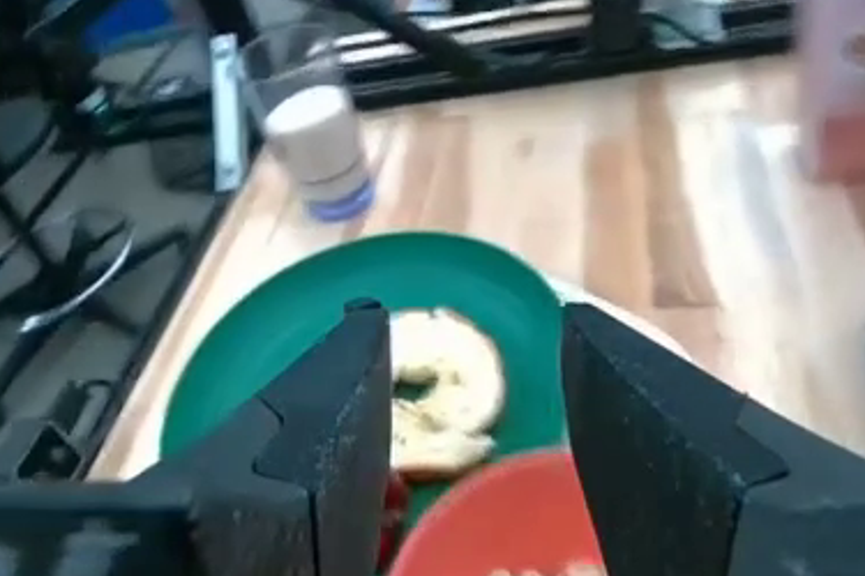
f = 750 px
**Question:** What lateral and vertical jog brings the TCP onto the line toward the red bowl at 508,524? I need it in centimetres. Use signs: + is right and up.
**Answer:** +3.8, -19.9

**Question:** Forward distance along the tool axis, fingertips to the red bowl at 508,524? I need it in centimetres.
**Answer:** 17.3

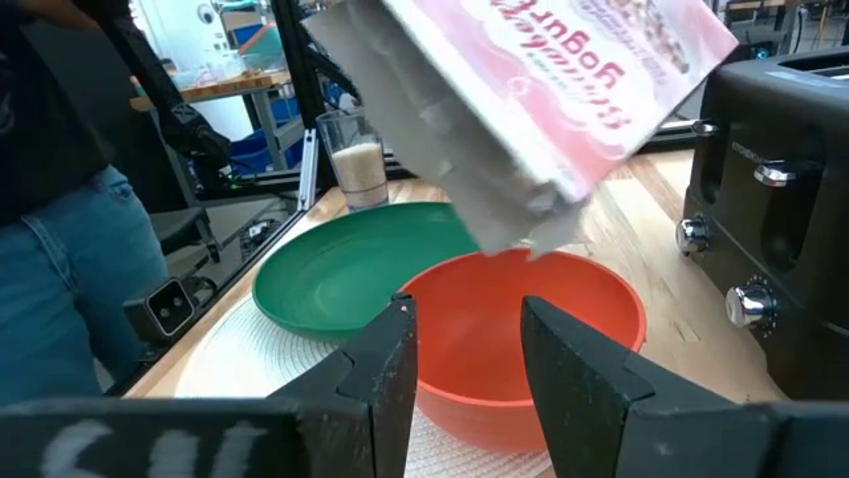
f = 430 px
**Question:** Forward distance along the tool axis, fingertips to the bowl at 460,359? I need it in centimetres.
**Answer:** 16.2

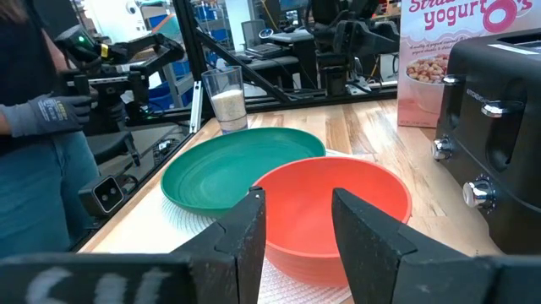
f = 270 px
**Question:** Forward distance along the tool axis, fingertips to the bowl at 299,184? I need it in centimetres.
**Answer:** 19.2

